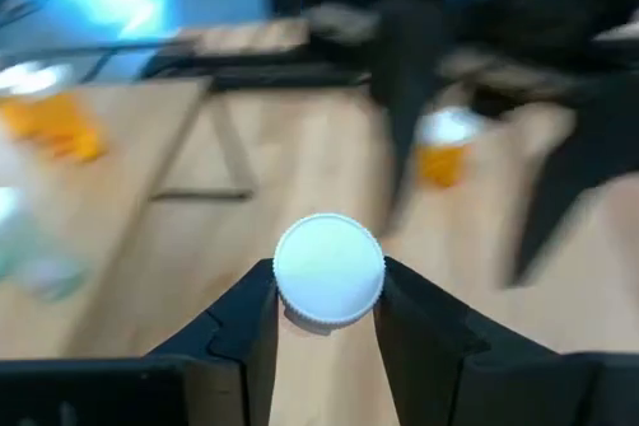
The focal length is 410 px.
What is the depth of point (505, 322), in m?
0.315
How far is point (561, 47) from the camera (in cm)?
14.9
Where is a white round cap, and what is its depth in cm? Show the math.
Pixel: (327, 268)
Endpoints: (311, 215), (348, 325)
Span in pixels = √((348 - 311)² + (325 - 215)²) = 116 px
Physical span ≈ 2.6 cm
Depth = focal length · physical span / span in pixels = 410 · 2.6 / 116 = 9.2 cm
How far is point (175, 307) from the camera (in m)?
0.371
